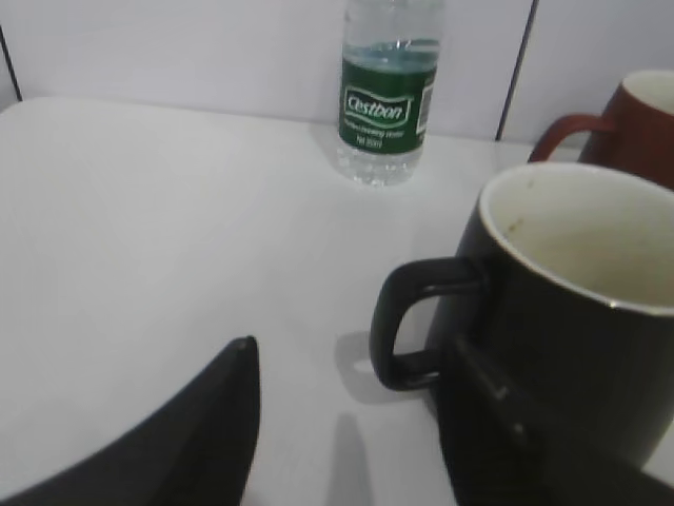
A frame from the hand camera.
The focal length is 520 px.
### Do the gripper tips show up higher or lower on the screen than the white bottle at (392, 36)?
lower

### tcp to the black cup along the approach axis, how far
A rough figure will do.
approximately 3 centimetres

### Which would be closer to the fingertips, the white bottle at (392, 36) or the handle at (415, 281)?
the handle

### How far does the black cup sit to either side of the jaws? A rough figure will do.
right 6 centimetres

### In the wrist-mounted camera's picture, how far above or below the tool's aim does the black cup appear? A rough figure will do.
up 1 centimetre

